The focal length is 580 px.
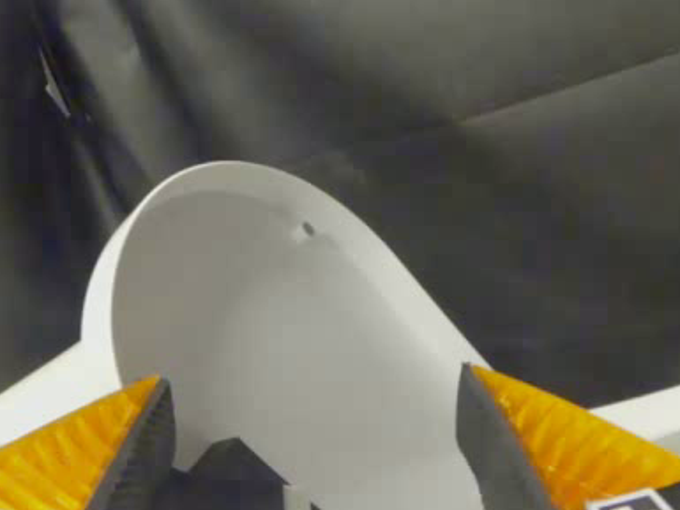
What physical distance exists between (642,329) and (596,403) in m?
0.153

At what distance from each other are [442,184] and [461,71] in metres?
0.156

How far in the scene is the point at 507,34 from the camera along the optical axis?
0.564 m

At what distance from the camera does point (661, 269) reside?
0.620 meters

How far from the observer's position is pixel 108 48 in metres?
0.657

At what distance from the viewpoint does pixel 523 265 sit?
68.8 cm

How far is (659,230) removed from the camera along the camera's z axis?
600 millimetres

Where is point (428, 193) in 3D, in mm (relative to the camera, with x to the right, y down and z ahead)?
(107, -83, 689)

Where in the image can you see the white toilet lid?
[271,336]

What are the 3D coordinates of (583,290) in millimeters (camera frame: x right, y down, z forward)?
(299, 59, 672)

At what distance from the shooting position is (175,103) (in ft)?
2.317

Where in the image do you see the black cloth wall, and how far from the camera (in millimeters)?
(580,34), 536 millimeters

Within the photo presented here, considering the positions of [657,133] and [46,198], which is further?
[46,198]

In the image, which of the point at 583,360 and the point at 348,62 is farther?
the point at 583,360

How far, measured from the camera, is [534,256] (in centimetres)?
67.7

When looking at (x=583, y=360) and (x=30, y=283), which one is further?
(x=583, y=360)

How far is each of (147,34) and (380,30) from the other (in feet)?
1.021

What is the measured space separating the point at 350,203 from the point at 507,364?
1.092ft

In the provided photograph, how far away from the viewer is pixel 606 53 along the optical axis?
535mm
